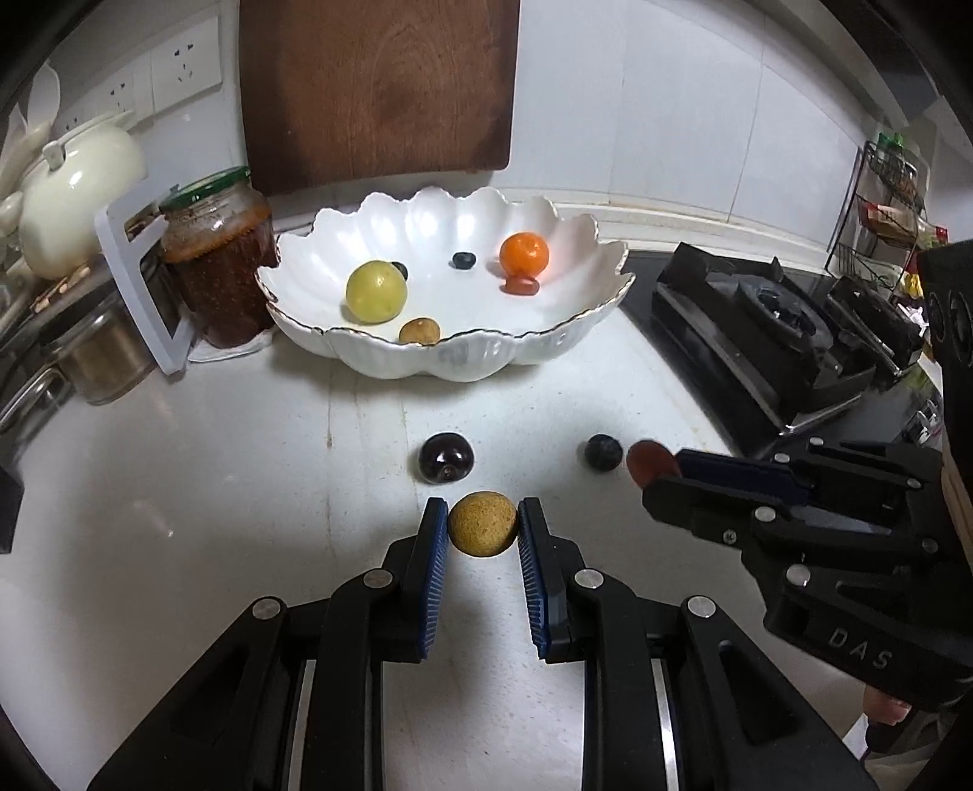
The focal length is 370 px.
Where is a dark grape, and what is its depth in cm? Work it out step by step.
Location: (444, 454)
Edge pixels: (418, 457), (474, 457)
Size in the image = 474 - 418 = 56 px
Real size: about 2.8 cm
Depth = focal length * real size / size in the image = 370 * 2.8 / 56 = 18.5 cm
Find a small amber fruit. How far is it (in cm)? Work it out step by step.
Location: (484, 517)
Edge pixels: (482, 491), (482, 557)
Size in the image = 557 - 491 = 66 px
Real size: about 2.0 cm
Depth = focal length * real size / size in the image = 370 * 2.0 / 66 = 11.2 cm
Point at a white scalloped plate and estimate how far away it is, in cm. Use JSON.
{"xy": [576, 286], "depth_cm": 29.5}
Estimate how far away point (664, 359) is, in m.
0.27
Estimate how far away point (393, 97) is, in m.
0.25
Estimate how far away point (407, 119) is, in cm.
26.8
